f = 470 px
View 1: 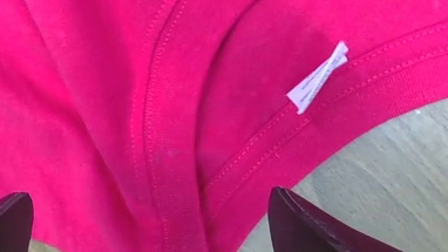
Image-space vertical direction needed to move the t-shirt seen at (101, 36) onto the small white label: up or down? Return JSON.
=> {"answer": "down"}
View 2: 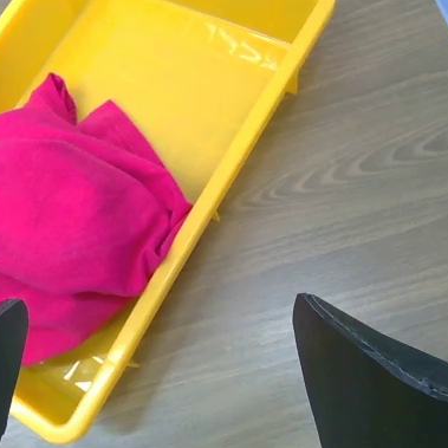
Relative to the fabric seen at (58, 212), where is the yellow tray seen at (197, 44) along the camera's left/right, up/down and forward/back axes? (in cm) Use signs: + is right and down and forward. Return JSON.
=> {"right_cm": 9.5, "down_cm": -16.1, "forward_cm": 12.3}
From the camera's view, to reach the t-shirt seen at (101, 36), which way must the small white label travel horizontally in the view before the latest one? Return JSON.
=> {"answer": "left"}
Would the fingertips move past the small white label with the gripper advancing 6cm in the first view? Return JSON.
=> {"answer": true}
